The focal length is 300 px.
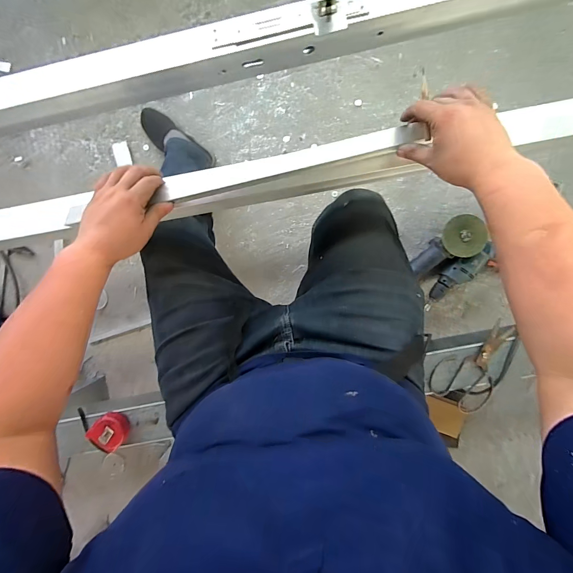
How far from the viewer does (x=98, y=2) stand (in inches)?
37.86

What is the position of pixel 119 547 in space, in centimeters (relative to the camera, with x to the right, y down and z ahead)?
(-12.2, 18.8, 22.5)

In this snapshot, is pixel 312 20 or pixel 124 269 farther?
pixel 124 269

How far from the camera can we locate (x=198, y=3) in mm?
928

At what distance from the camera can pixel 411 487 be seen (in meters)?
0.238

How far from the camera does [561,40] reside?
2.841 feet

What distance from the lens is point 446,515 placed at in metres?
0.217

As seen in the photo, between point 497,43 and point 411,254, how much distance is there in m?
0.649

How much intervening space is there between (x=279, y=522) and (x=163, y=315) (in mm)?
381

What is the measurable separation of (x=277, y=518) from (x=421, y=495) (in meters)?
0.104

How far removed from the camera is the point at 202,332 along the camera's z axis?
50.0 centimetres

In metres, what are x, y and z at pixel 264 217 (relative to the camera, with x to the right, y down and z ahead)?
(-0.072, -0.217, 0.933)

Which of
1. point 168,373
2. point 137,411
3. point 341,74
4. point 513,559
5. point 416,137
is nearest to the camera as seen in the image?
point 513,559

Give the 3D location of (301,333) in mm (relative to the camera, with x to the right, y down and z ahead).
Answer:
(22, 72, 483)

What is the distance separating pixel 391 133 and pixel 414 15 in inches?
7.95

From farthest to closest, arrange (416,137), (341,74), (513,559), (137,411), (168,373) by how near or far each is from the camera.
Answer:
(341,74) → (137,411) → (168,373) → (416,137) → (513,559)

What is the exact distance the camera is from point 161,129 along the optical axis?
35.25 inches

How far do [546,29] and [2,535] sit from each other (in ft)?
4.786

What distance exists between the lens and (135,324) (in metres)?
0.996

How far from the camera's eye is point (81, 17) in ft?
3.158

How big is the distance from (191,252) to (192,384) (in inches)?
9.93

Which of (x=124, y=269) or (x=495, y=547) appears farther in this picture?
(x=124, y=269)

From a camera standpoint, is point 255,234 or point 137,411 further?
point 255,234
